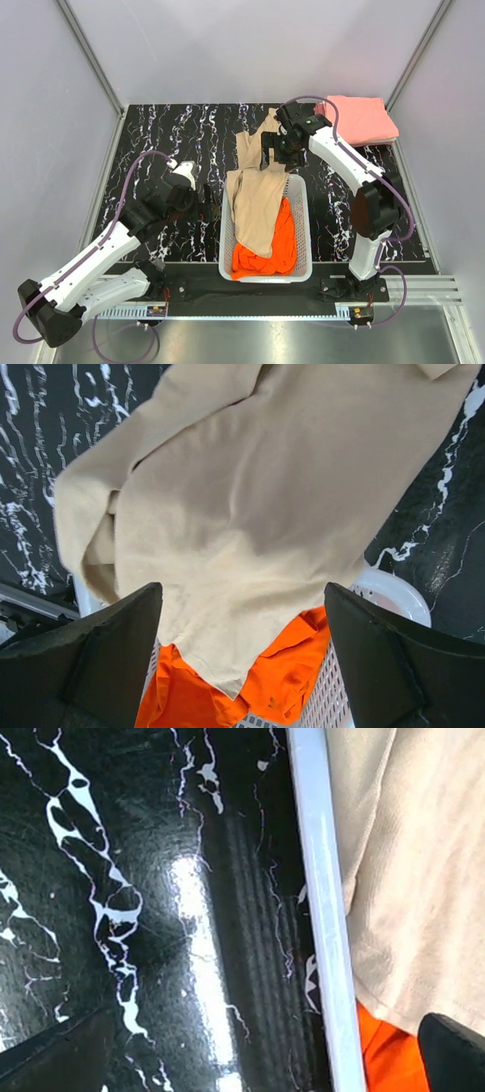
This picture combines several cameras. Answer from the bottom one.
The distance between the lens and the worktop at <36, 828> is 28 cm.
Comparing the tan t-shirt at <451, 828> with the basket at <312, 899>, the nearer to the camera is the basket.
In camera coordinates, the surface at <77, 971> has a depth of 28 cm.
Along the camera's viewing axis, the surface at <296, 969> is 32 cm out.
